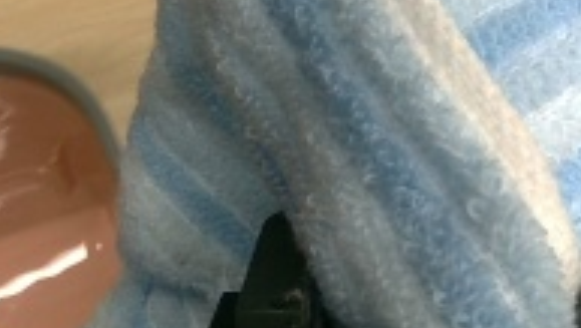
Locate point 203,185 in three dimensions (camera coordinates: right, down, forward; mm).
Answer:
(-15, 4, 118)

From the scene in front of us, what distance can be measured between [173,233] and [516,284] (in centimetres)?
7.1

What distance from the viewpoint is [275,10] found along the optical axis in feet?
0.295

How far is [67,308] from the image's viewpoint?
275mm

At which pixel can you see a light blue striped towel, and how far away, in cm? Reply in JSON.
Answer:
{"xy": [504, 139], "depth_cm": 7.6}

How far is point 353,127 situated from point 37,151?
21.6 centimetres

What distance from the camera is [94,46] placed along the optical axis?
31.7 cm

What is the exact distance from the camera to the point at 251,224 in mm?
111

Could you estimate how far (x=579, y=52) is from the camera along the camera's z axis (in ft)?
0.303

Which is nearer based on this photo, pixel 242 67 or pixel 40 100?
pixel 242 67

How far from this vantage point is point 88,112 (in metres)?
0.205

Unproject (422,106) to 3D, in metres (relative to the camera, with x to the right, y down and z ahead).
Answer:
(0.016, -0.007, 0.078)

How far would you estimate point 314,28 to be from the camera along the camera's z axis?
0.283 ft

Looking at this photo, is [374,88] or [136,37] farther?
[136,37]

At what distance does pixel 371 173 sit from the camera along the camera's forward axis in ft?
0.265

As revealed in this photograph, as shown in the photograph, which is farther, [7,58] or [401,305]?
[7,58]

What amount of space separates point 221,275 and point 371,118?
1.98 inches

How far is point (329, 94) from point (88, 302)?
22.2cm
